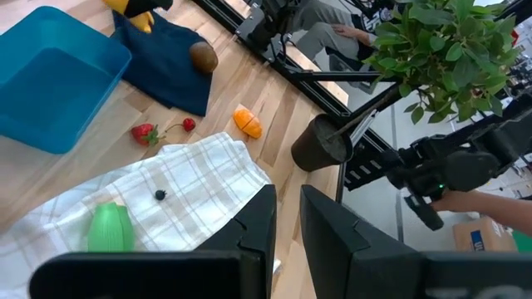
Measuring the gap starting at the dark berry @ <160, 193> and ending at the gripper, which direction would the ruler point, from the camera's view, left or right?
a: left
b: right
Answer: b
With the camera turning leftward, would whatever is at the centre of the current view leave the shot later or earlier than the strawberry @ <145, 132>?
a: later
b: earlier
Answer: b
